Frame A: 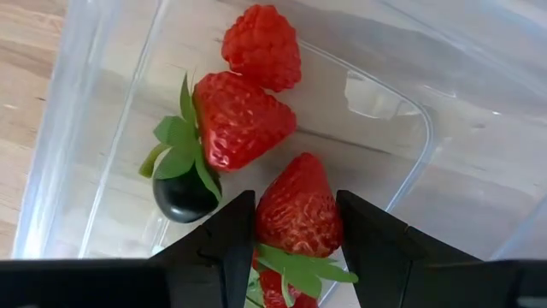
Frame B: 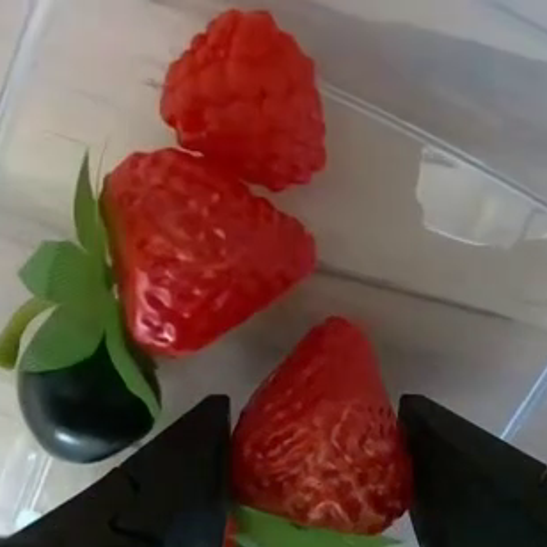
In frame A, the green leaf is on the left.
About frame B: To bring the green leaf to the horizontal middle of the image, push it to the right.
